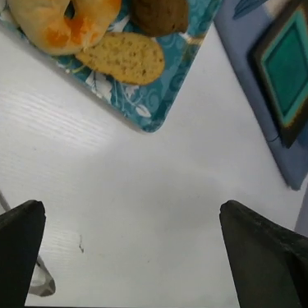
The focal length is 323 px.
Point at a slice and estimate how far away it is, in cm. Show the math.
Position in the image: (122, 57)
Edges: (88, 47), (163, 66)
Size in pixels = √((163 - 88)² + (66 - 47)²) = 77 px
Physical size ≈ 8.4 cm
Depth = focal length × physical size / size in pixels = 323 × 8.4 / 77 = 35.2 cm
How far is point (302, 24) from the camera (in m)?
0.574
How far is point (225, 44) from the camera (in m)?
0.466
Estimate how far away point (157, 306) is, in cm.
47.6
